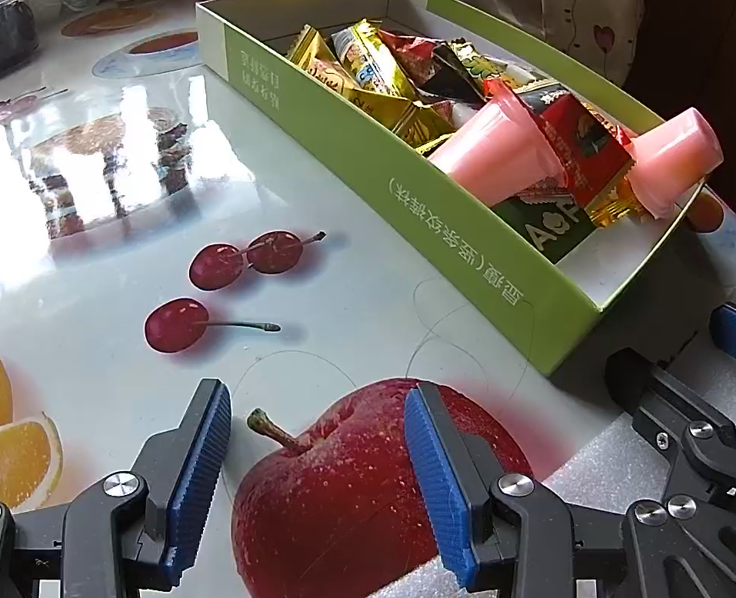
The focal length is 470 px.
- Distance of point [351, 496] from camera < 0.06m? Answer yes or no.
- no
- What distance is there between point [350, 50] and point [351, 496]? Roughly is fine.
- Around 20cm, point to point.
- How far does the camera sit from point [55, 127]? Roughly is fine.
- Depth: 19cm.
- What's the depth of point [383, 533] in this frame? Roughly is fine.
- I'd say 11cm.
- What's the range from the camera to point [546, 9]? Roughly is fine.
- The depth is 52cm.
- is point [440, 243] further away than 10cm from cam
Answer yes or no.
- yes
